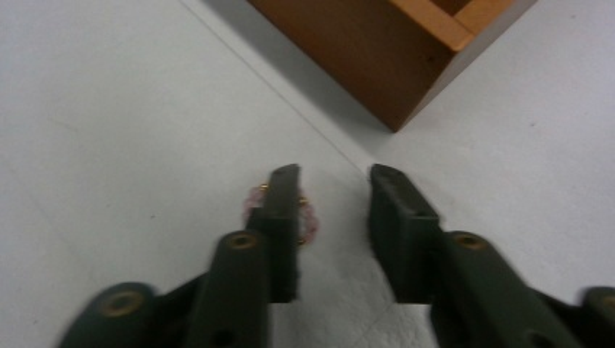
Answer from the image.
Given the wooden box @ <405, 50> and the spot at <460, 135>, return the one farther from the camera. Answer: spot at <460, 135>
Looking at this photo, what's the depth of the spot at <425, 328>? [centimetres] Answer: 10.2
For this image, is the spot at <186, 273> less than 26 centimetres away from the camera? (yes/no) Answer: Yes.
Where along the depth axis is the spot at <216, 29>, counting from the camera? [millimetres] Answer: 129
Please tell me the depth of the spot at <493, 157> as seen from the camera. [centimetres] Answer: 11.6
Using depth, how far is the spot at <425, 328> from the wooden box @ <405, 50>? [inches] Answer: 3.4
